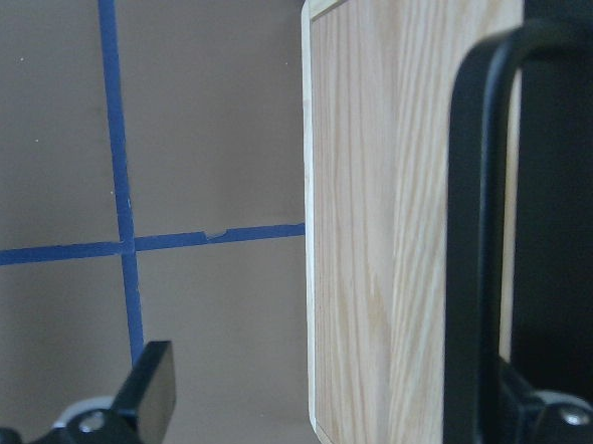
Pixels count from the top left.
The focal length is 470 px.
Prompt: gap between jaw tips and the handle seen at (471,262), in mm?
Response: Approx. 64 mm.

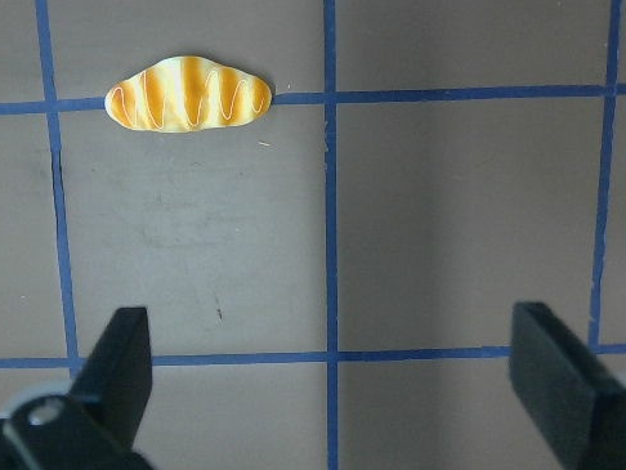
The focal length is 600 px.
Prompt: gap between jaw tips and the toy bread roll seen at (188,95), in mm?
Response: Approx. 354 mm.

